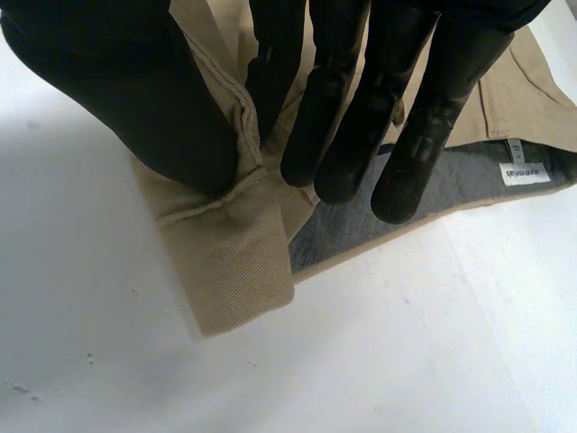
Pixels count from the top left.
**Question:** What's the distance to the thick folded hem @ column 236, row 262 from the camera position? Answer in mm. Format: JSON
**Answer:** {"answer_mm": 119}

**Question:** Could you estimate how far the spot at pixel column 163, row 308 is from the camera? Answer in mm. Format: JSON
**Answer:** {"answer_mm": 126}

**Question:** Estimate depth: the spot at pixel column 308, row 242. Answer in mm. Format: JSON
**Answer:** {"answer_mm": 159}

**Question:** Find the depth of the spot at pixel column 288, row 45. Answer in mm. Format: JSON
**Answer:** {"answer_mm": 136}

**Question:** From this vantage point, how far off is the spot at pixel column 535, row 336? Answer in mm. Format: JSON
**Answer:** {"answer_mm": 223}

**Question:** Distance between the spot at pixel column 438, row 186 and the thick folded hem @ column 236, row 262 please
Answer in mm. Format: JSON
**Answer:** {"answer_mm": 148}

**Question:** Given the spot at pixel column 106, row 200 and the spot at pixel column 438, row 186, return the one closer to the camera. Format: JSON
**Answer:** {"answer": "spot at pixel column 106, row 200"}

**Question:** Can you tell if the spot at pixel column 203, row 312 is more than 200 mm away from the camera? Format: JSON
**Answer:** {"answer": false}

